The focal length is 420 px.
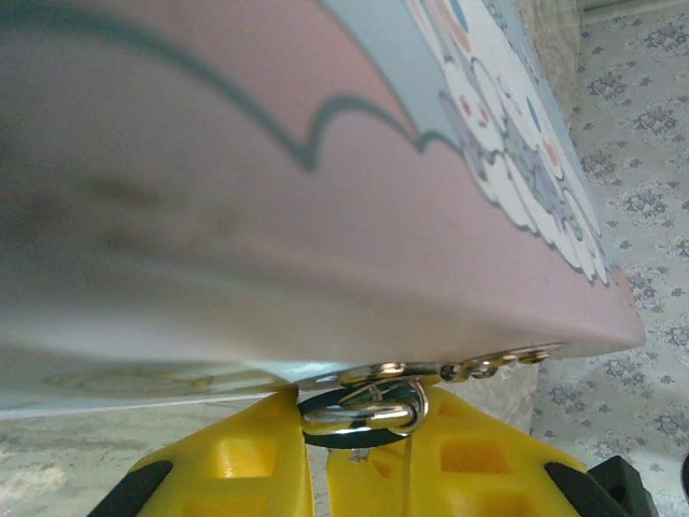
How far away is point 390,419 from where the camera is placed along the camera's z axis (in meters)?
0.073

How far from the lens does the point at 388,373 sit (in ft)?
0.251

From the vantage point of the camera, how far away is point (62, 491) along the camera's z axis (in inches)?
4.79

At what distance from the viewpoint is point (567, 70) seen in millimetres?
542

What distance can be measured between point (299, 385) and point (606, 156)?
680 millimetres

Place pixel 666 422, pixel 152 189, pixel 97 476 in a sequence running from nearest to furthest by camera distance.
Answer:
pixel 152 189
pixel 97 476
pixel 666 422

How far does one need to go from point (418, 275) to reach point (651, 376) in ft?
2.165

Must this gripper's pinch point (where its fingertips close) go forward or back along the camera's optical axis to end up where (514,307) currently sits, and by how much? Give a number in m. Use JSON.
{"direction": "back", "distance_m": 0.023}

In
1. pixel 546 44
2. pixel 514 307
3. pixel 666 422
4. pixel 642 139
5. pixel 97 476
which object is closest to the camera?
pixel 514 307

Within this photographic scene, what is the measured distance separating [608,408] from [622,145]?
0.373 metres

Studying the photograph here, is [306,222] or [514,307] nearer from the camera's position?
[306,222]

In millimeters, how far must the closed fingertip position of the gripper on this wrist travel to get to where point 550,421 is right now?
643

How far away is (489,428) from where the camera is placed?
0.238ft

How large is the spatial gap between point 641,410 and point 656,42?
510 mm

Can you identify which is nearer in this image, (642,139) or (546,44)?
(546,44)

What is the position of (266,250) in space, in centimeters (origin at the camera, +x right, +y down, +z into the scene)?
(-0.8, -0.1, 4.1)

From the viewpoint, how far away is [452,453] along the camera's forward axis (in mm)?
69

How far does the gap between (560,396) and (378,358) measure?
0.657 metres

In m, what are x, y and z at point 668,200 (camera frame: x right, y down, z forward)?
(0.430, -0.079, 0.565)

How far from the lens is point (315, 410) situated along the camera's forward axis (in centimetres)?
7.8

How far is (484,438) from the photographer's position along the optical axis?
0.226 feet

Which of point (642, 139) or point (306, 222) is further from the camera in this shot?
point (642, 139)

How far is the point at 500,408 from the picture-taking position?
17.93 inches

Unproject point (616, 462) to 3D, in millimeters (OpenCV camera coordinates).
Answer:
(93, 71, 146)

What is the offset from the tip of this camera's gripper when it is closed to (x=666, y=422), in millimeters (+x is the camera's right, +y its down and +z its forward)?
(412, 178, 452)

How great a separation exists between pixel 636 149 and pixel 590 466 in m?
0.455

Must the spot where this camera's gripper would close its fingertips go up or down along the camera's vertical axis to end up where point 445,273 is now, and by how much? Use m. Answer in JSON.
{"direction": "up", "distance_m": 0.033}
